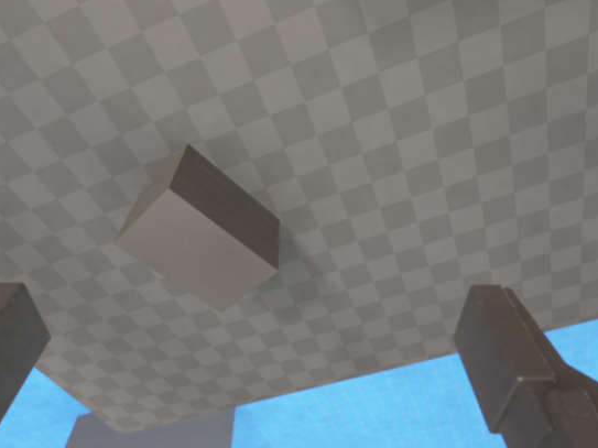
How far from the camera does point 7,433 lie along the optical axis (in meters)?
1.581

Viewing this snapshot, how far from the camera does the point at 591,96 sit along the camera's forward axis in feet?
0.677

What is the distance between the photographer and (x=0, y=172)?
8.72 inches

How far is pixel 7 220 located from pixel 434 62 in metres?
0.245

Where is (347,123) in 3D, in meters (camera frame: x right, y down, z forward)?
(0.024, -0.050, 0.211)

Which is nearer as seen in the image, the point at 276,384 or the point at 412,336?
the point at 412,336

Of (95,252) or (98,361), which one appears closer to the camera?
(95,252)

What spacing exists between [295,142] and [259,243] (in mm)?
55

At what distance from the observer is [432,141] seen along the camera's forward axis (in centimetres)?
21.8

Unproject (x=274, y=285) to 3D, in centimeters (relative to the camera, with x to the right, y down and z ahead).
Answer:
(-1.6, 4.1, 27.4)

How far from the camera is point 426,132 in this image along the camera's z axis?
0.215m

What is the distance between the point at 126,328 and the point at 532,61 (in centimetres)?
29.2

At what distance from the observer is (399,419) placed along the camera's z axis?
62.70 inches

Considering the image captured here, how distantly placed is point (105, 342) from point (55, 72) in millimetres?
194

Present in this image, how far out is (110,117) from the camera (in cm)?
20.6

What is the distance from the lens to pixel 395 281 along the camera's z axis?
0.275 metres

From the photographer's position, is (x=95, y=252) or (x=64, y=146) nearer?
(x=64, y=146)
